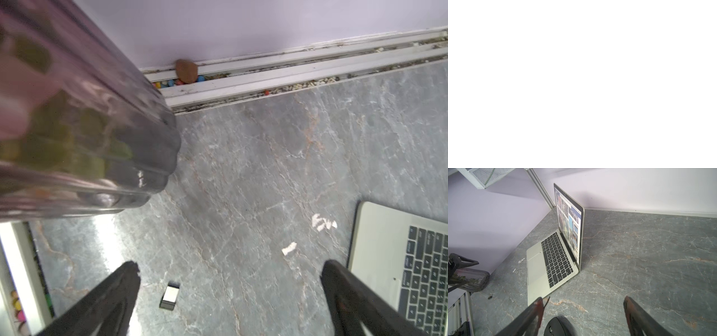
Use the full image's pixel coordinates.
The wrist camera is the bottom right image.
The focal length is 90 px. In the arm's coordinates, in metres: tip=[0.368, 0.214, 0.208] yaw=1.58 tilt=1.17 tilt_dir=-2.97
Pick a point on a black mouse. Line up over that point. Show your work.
Black mouse: pixel (557, 326)
Spot straight below the gripper: (611, 320)
Offset right in the image ≈ -0.140 m
Offset up in the image ≈ -0.012 m
Image right, in the arm's axes = (cos(yaw), sin(yaw)) = (cos(1.58), sin(1.58)) = (-0.009, 1.000)
Image up, in the arm's axes = (-sin(yaw), cos(yaw)) = (-1.000, -0.009)
Move = offset right × image right + offset up × image up = -0.140 × (-0.009, 1.000) + (-0.012) × (-1.000, -0.009) = (0.013, -0.140) m
New position = tip + move = (0.368, 0.214) + (0.013, -0.140) = (0.381, 0.074) m
Distance to move = √(0.013² + (-0.140)²) = 0.141 m
Lined up already (within 0.02 m)? 0.141 ≥ 0.02, so no
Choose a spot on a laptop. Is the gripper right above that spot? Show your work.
Laptop: pixel (556, 258)
Spot straight below the gripper: (611, 320)
Offset right in the image ≈ -0.202 m
Offset up in the image ≈ 0.215 m
Image right, in the arm's axes = (cos(yaw), sin(yaw)) = (cos(1.58), sin(1.58)) = (-0.009, 1.000)
Image up, in the arm's axes = (-sin(yaw), cos(yaw)) = (-1.000, -0.009)
Move = offset right × image right + offset up × image up = -0.202 × (-0.009, 1.000) + 0.215 × (-1.000, -0.009) = (-0.213, -0.204) m
New position = tip + move = (0.368, 0.214) + (-0.213, -0.204) = (0.155, 0.010) m
Distance to move = √((-0.213)² + (-0.204)²) = 0.295 m
Lined up (within 0.02 m)? 0.295 ≥ 0.02, so no
